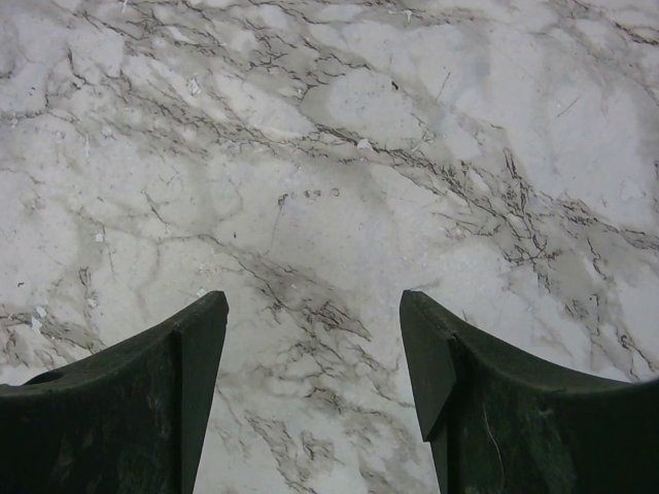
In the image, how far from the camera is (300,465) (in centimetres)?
27.8

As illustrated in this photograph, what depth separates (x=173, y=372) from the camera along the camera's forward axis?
0.318 feet

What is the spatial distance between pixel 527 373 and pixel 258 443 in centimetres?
25.0

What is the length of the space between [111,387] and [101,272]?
0.244m

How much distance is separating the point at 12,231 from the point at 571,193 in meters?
0.386

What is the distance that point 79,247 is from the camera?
282 millimetres

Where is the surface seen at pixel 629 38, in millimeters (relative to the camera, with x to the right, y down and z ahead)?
(194, -137, 261)

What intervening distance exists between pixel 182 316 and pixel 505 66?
0.850 feet

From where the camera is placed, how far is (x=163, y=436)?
9.1 cm

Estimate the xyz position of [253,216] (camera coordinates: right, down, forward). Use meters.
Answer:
(-0.053, -0.022, 0.276)

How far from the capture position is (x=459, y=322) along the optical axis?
0.109m

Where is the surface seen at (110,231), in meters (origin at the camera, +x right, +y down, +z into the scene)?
(-0.154, -0.012, 0.281)

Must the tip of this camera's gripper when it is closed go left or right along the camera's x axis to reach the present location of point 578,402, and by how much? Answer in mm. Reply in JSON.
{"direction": "right", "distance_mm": 36}

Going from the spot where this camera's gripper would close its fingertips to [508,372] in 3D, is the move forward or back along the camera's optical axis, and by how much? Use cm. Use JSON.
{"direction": "back", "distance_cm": 7.4}

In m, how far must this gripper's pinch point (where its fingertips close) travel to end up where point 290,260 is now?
0.128

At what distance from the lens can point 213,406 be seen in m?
0.280

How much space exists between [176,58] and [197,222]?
0.114 metres

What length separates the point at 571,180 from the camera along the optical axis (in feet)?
0.870

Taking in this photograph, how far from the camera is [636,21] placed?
0.856 ft

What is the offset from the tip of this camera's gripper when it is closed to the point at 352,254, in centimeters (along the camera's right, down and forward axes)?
(2.1, -1.4, 12.4)

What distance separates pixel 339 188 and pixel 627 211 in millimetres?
191

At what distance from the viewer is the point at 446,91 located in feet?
0.878
